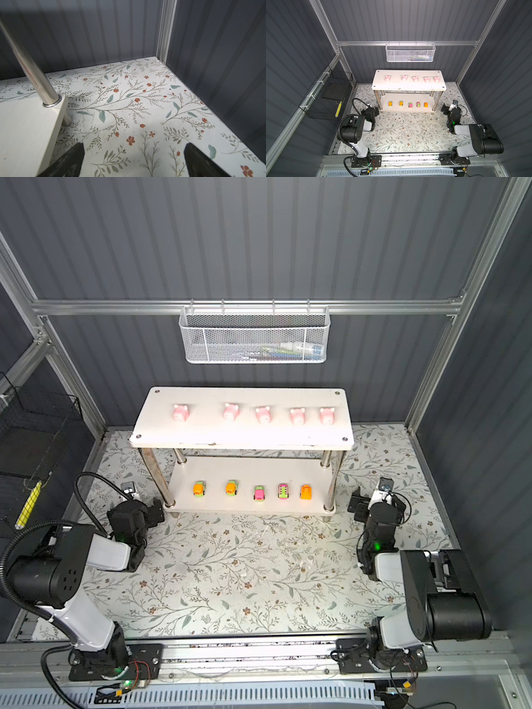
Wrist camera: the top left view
### Does the metal leg at 28,63 lie closer than 13 cm to the tips of the claw?
Nope.

